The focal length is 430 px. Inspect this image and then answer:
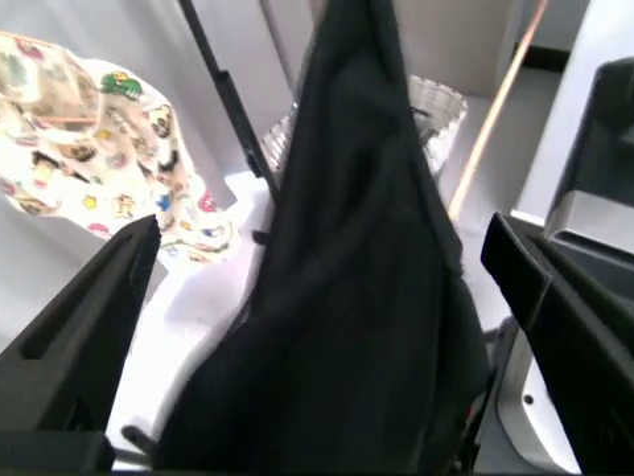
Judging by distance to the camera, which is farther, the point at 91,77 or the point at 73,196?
the point at 73,196

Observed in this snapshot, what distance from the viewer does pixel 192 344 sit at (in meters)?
1.331

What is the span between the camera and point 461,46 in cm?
161.3

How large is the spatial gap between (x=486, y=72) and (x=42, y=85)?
1.545 meters

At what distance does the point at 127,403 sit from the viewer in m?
1.248

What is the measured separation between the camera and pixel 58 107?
549mm

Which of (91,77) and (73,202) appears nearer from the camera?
(91,77)

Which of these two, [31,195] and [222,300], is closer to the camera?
[31,195]

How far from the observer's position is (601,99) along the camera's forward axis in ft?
1.740

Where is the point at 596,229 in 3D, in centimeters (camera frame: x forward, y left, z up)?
(44.2, -27.3, 0.8)

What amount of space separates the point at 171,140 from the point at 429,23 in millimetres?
1349

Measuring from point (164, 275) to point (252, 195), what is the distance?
424 millimetres

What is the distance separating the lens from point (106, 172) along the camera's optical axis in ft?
2.140

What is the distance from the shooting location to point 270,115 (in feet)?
5.311

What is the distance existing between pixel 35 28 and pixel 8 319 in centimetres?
69.0

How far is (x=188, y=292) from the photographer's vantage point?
1.424m

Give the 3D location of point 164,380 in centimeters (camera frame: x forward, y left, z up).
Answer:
(127.7, 46.5, -43.2)

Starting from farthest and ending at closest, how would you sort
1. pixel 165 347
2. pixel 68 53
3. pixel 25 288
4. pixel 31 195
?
pixel 165 347, pixel 25 288, pixel 31 195, pixel 68 53

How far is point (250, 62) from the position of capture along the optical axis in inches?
56.44

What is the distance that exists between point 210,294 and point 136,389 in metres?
0.365

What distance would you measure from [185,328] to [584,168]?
1187 mm

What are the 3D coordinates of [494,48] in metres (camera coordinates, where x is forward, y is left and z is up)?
(1.569, -0.625, 0.672)

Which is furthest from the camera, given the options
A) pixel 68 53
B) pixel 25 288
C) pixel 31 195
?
pixel 25 288
